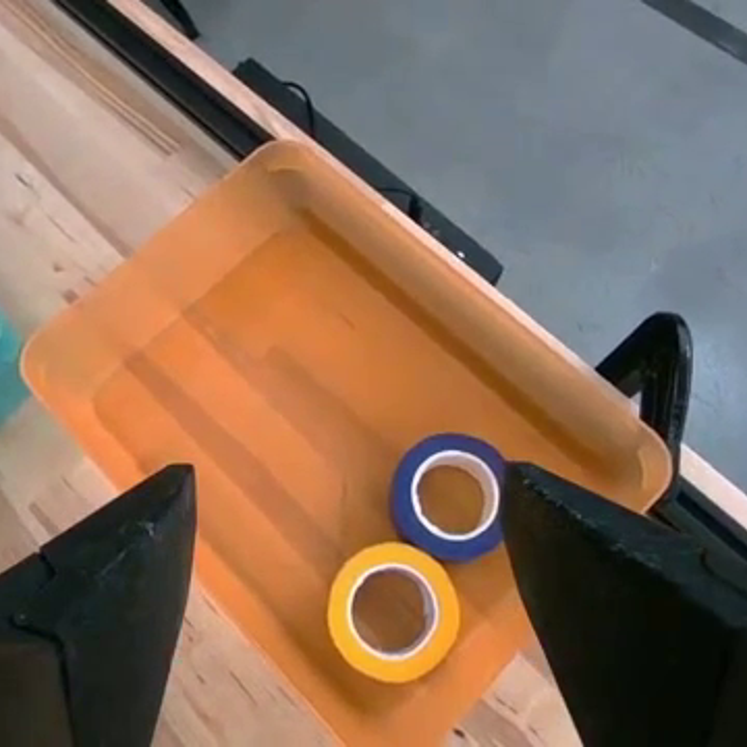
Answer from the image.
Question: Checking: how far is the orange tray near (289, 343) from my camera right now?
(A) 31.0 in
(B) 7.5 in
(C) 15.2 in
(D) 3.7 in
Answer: (C)

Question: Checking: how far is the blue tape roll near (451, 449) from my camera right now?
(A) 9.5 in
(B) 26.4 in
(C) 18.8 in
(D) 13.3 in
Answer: (D)

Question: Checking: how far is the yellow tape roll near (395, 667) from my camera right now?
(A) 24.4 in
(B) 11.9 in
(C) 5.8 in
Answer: (B)

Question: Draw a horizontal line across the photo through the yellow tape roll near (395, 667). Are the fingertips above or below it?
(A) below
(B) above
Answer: (B)

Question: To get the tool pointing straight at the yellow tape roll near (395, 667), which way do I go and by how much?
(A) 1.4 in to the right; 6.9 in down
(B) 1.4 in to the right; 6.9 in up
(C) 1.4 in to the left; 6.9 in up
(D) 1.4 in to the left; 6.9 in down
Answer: (A)

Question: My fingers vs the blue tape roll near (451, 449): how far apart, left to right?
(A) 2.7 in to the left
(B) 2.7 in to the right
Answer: (B)

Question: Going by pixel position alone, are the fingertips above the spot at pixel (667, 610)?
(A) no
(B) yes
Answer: (B)

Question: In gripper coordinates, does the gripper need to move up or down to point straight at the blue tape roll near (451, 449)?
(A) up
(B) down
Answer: (B)

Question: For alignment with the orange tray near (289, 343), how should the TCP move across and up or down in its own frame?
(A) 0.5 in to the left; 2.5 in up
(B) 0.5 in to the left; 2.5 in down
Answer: (B)

